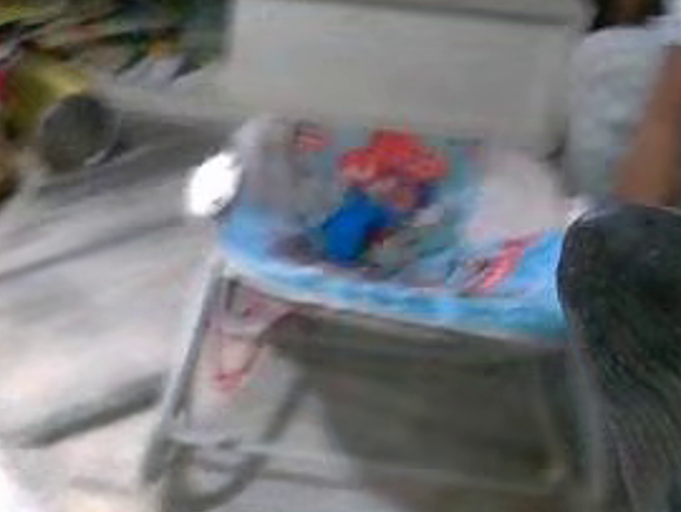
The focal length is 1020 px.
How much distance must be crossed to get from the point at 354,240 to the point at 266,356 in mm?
189

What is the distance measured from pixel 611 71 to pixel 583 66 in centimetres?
3.6

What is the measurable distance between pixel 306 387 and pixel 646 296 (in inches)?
45.83

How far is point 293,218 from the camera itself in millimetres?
1177

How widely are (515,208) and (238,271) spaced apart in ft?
1.416

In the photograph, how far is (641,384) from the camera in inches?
3.74

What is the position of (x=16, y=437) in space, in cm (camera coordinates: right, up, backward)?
(-35.7, -20.2, -110.9)

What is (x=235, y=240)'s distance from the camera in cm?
91.1

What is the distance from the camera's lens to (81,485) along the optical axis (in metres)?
1.071

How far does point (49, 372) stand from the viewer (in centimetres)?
119.9

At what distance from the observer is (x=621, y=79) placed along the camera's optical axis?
122.0 cm

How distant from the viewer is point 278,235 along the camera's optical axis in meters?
1.013

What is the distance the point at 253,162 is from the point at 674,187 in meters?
0.429

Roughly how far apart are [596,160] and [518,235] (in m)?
0.204

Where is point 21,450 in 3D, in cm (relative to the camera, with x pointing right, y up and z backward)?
(-34.7, -21.3, -109.7)

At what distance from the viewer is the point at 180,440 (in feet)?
3.567

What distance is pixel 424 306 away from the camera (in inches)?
33.28

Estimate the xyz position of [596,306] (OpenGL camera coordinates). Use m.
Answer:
(0.023, -0.004, -0.102)
